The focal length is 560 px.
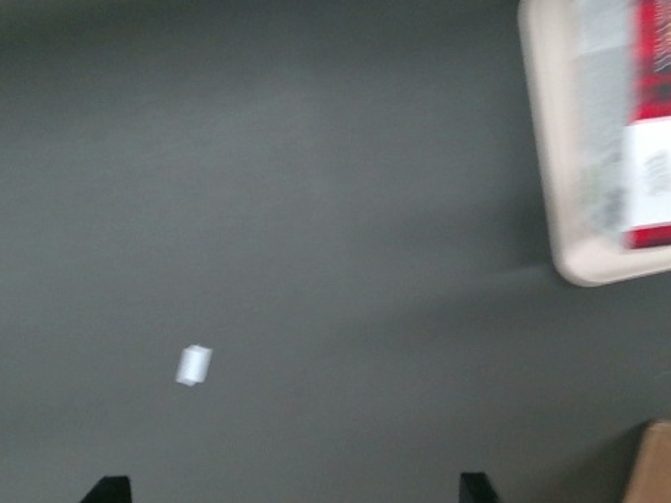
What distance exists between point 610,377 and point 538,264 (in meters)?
0.135

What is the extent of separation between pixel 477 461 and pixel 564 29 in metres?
0.400

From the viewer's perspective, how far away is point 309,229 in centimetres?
51.2

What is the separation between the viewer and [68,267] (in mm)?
528

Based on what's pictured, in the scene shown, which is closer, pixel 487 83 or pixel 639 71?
pixel 639 71

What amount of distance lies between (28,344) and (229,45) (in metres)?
0.345

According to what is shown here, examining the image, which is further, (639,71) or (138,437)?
(138,437)

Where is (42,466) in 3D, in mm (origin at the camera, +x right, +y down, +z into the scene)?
(-309, 226, 572)

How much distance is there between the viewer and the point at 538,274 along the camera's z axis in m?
0.511

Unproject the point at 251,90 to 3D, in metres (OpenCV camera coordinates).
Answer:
(-0.072, -0.136, 0.492)

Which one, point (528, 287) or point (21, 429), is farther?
point (21, 429)

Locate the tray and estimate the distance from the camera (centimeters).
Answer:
(549,132), 48.4 centimeters

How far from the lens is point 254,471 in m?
0.563

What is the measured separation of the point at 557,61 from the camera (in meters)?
0.474

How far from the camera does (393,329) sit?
527 mm

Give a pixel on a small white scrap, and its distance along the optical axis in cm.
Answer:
(194,363), 54.2 cm

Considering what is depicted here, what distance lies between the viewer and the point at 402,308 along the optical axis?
1.715 ft

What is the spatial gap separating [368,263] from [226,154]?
6.26 inches

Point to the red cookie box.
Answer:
(661, 87)

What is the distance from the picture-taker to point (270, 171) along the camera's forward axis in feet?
1.654
